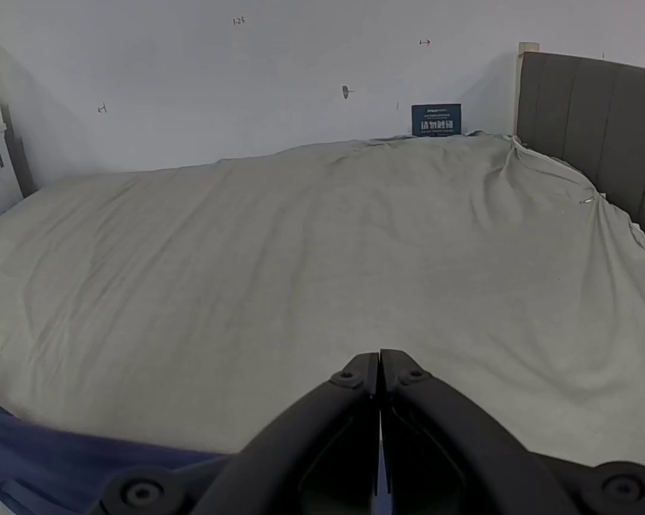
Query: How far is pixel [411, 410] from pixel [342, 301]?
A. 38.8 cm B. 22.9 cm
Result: A. 38.8 cm
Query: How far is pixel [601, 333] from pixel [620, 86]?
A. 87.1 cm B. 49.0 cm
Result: B. 49.0 cm
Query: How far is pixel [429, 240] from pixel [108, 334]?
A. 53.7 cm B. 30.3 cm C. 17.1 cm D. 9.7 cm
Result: A. 53.7 cm
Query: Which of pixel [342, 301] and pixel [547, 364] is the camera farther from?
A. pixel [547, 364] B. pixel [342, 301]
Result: B. pixel [342, 301]
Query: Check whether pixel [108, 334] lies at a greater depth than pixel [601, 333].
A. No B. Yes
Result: B. Yes
